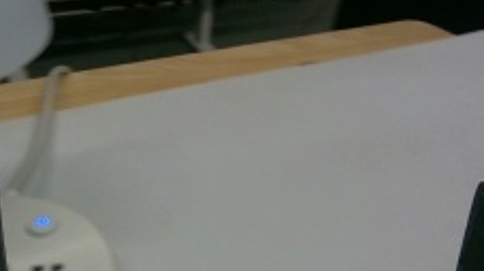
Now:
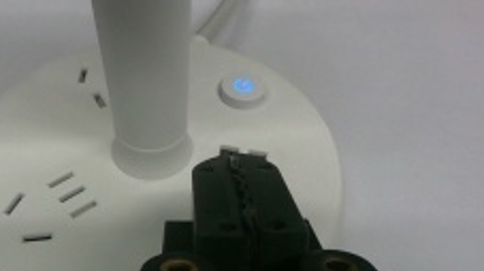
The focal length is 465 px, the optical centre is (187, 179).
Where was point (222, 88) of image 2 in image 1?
[28, 226]
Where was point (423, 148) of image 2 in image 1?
[181, 231]
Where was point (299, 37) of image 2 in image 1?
[90, 170]
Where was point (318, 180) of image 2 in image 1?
out of view
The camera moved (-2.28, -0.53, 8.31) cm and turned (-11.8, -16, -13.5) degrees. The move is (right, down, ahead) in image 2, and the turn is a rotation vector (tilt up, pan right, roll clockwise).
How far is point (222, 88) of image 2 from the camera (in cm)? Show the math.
Match in image 1: (28, 226)
Lens distortion: small
Corrected for the turn = (28, 226) rotated by (11.8, 16, 13.5) degrees = (167, 108)
Shift in x = 167 - 222 = -55 px
Pixels from centre = 167 - 187 = -20 px
Depth = (focal length × move right - pixels from centre × move ahead) / shift = (465 × (-2.28) - (-20) × 8.31) / (-55) = (-1060.2 - (-166.2)) / (-55) = -894 / (-55) = 16.3 cm
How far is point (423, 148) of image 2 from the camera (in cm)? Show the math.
Match in image 1: (181, 231)
Lens distortion: small
Corrected for the turn = (181, 231) rotated by (11.8, 16, 13.5) degrees = (312, 148)
Shift in x = 312 - 423 = -111 px
Pixels from centre = 312 - 187 = 125 px
Depth = (focal length × move right - pixels from centre × move ahead) / shift = (465 × (-2.28) - 125 × 8.31) / (-111) = (-1060.2 - 1038.75) / (-111) = -2098.95 / (-111) = 18.9 cm
